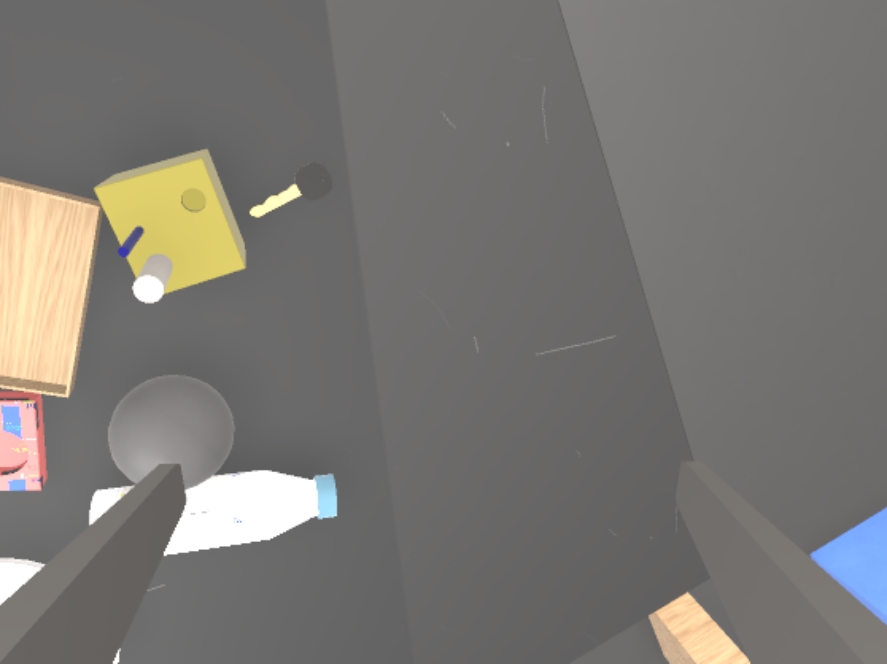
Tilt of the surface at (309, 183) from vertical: 90 degrees
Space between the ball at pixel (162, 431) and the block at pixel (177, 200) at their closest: 58 millimeters
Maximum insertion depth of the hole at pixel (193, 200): 5 millimeters
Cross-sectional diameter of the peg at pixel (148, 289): 13 millimeters
